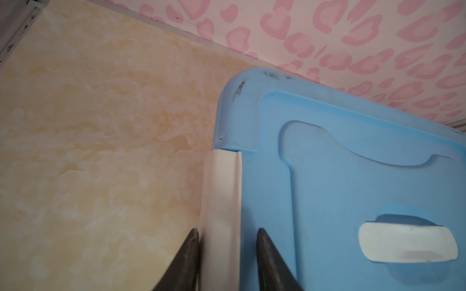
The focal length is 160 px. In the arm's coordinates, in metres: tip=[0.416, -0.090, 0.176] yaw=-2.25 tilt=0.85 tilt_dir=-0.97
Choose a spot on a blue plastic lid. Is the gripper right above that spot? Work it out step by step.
Blue plastic lid: at (347, 162)
Spot straight below the gripper: (225, 239)
Gap right in the picture ~ 0.109 m
Gap up in the picture ~ 0.050 m
Picture right, in the arm's axes = (cos(yaw), sin(yaw)) = (cos(-2.25), sin(-2.25)) = (-0.628, -0.778)
Picture up, in the arm's axes = (-sin(yaw), cos(yaw)) = (0.778, -0.628)
Move = gap right * picture right + gap up * picture up = 0.109 * (-0.628, -0.778) + 0.050 * (0.778, -0.628) = (-0.030, -0.116) m
Goal = tip + move = (0.416, -0.090) + (-0.030, -0.116) = (0.386, -0.206) m
Distance to move = sqrt((-0.030)**2 + (-0.116)**2) = 0.120 m
Lined up (within 0.02 m)? 0.120 >= 0.02, so no
